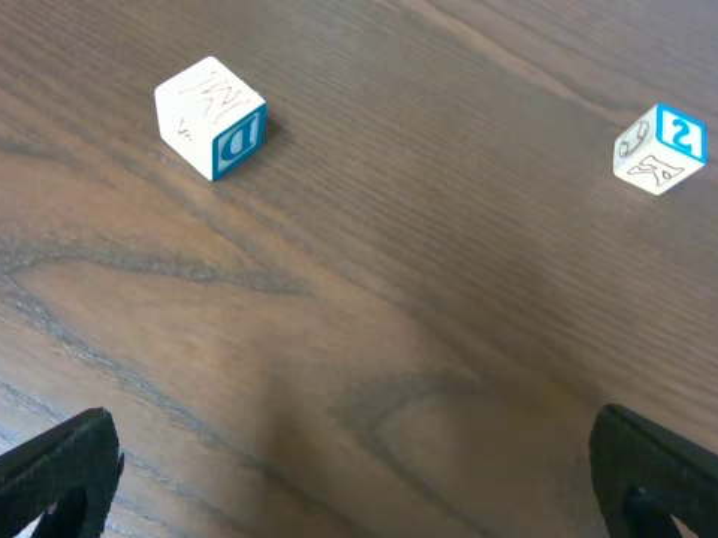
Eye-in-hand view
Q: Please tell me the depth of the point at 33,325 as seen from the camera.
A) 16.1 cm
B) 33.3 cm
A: A) 16.1 cm
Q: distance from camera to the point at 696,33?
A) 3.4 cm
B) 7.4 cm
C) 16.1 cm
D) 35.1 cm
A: D) 35.1 cm
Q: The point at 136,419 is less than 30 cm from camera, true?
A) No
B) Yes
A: B) Yes
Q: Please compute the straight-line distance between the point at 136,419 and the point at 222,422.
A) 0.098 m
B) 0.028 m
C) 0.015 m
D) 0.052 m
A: B) 0.028 m
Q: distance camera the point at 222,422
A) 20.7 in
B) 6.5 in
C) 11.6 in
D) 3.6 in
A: B) 6.5 in
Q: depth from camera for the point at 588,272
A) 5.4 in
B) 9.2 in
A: B) 9.2 in
